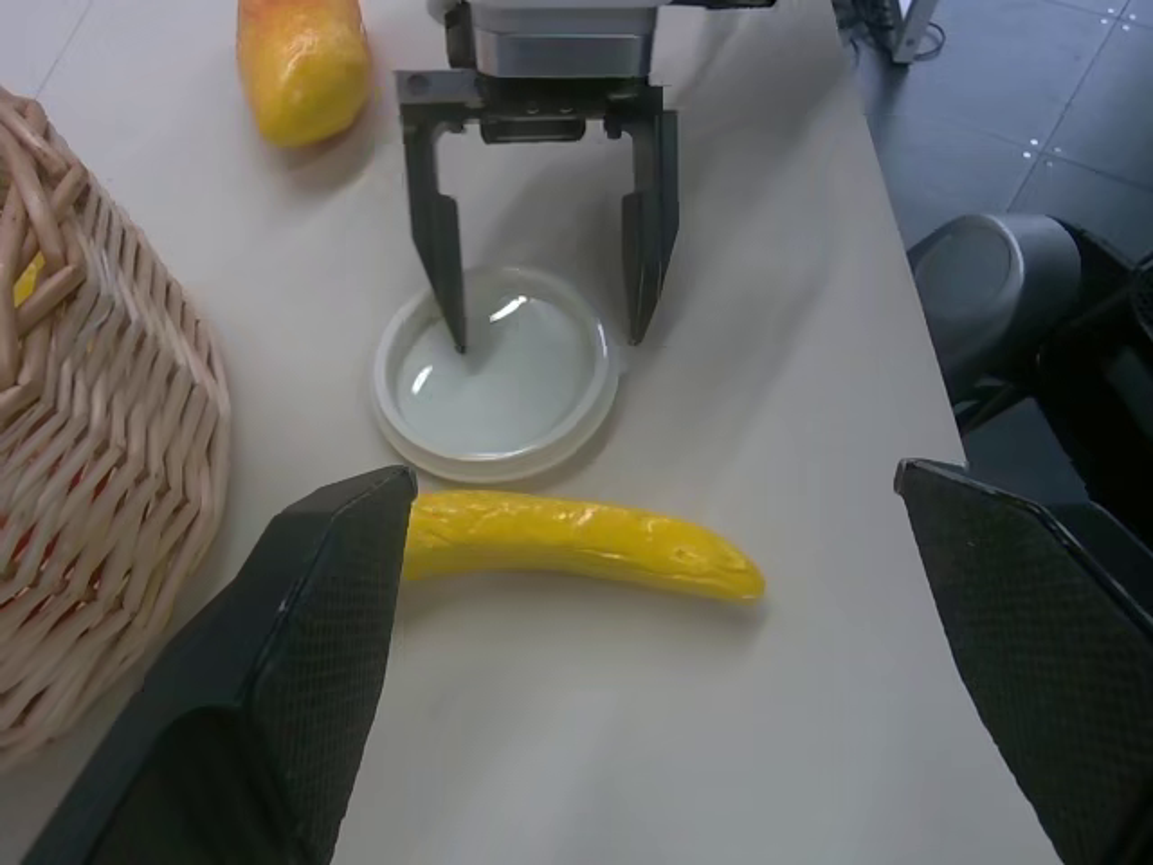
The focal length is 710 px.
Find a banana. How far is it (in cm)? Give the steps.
Location: (577, 541)
Edge pixels: (584, 575), (589, 502)
Span in pixels = √((589 - 584)² + (575 - 502)²) = 73 px
True span ≈ 2.1 cm
Distance from the camera = focal length · true span / span in pixels = 710 · 2.1 / 73 = 20.4 cm
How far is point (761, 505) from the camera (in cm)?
22.2
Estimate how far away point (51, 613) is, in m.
0.173
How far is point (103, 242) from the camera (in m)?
0.196
